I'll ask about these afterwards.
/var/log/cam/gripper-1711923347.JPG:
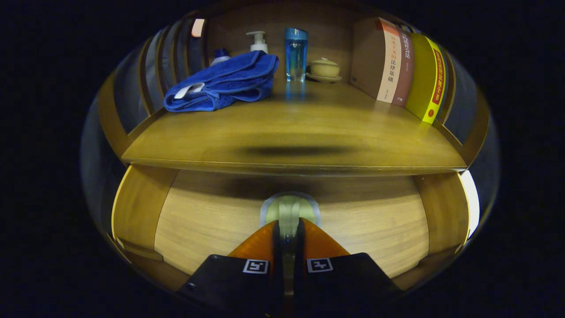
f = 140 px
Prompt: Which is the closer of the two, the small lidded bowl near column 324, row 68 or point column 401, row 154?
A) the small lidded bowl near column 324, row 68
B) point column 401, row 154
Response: B

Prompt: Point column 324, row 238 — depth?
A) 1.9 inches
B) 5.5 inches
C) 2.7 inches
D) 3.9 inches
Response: D

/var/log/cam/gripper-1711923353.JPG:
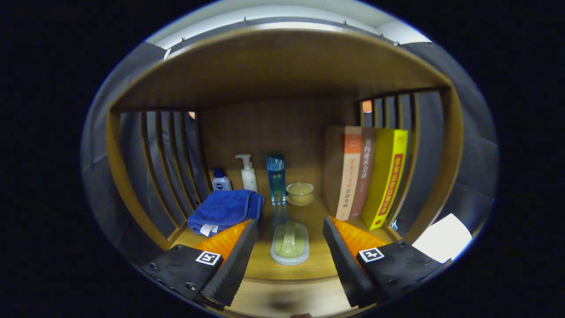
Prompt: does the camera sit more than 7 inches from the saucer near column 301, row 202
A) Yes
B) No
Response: A

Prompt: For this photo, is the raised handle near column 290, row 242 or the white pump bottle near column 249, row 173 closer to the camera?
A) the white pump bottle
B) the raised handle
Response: B

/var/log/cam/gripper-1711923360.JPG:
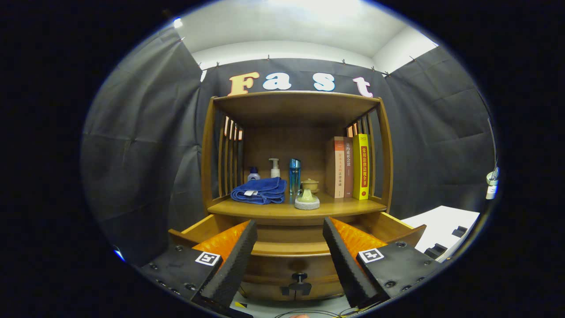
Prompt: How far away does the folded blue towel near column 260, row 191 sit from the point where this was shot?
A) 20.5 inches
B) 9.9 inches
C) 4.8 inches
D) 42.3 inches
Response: A

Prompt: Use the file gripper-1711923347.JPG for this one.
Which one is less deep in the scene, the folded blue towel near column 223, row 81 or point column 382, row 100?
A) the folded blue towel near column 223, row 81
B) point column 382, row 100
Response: A

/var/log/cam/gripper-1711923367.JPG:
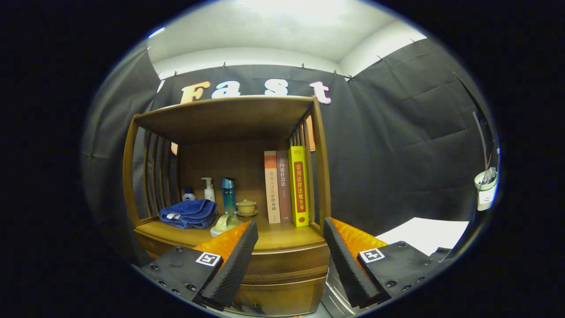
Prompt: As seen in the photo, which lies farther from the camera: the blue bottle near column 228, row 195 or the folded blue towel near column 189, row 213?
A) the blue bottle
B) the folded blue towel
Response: A

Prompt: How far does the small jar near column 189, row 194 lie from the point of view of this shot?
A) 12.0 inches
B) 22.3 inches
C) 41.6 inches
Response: B

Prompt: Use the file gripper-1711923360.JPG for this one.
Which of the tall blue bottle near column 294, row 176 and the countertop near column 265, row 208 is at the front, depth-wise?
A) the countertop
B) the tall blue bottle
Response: A

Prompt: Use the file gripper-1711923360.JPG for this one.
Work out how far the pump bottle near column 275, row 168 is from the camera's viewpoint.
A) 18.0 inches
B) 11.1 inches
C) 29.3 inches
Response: C

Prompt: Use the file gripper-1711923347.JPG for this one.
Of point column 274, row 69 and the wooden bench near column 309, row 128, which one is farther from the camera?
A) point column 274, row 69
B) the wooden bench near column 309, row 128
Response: A

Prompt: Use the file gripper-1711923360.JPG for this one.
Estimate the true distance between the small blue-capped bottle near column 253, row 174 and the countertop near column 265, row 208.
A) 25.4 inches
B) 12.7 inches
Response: B

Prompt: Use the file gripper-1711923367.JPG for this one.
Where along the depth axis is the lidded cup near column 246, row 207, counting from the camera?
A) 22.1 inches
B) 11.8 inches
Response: A

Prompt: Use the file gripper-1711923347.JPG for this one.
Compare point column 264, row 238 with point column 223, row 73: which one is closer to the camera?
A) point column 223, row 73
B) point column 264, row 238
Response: B

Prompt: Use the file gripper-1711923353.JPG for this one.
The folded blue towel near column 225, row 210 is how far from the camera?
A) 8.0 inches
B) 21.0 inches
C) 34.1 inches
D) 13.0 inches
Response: D

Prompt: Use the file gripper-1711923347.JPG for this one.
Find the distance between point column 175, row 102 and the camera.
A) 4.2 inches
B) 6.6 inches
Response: B

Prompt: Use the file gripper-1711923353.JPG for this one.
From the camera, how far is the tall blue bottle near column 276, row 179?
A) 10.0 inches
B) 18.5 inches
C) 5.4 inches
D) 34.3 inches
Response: B

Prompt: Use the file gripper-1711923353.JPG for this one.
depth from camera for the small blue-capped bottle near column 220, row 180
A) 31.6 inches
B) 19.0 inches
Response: B

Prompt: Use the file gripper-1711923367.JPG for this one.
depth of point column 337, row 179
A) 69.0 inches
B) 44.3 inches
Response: B

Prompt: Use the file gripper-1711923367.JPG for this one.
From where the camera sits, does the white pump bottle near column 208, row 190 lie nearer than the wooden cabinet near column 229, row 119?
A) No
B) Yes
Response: A

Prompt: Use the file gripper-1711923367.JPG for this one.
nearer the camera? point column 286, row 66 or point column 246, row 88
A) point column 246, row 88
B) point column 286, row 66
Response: A

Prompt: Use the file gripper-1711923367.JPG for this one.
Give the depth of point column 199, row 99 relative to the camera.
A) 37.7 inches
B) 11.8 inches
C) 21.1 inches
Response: A

